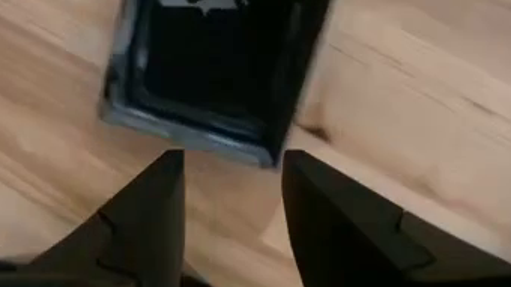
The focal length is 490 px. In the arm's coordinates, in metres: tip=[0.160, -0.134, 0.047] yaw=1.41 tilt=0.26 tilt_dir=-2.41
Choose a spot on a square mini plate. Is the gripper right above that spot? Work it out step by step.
Square mini plate: pixel (220, 51)
Where the gripper would land: (259, 107)
Gap right in the picture ≈ -0.014 m
Gap up in the picture ≈ 0.019 m
Picture right, in the arm's axes = (cos(yaw), sin(yaw)) = (cos(1.41), sin(1.41)) = (0.160, 0.987)
Picture up, in the arm's axes = (-sin(yaw), cos(yaw)) = (-0.987, 0.160)
Move = gap right × picture right + gap up × picture up = -0.014 × (0.160, 0.987) + 0.019 × (-0.987, 0.160) = (-0.021, -0.011) m
Goal = tip + move = (0.160, -0.134) + (-0.021, -0.011) = (0.139, -0.145) m
Length of the move = √((-0.021)² + (-0.011)²) = 0.024 m
Lined up (within 0.02 m)? 0.024 ≥ 0.02, so no
